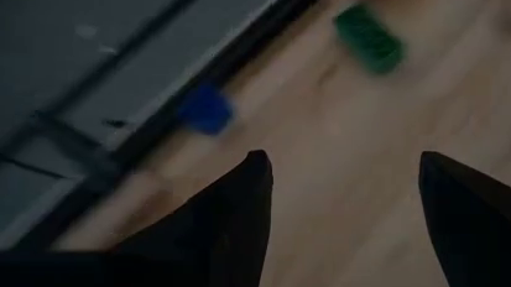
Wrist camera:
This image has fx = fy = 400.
If I put my fingers on the right side of the blue block seen at <207, 109>, from the camera's view, are they between the blue block seen at <207, 109> and the green block seen at <368, 38>?
yes
Picture this frame reflected across its vertical center line. On which side of the green block seen at <368, 38>, right or left, does the blue block seen at <207, 109> land?
right
